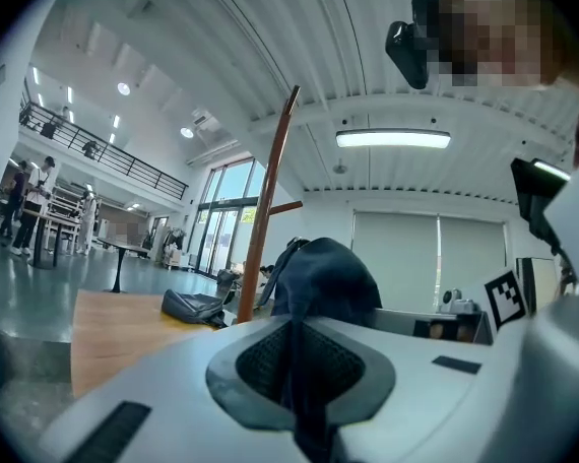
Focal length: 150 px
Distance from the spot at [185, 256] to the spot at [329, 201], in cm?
approximately 526.5 cm
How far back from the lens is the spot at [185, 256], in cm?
approximately 502.3 cm
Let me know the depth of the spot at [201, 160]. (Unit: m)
approximately 5.972 m
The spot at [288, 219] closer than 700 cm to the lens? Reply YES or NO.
YES
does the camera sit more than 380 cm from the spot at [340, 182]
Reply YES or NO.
NO
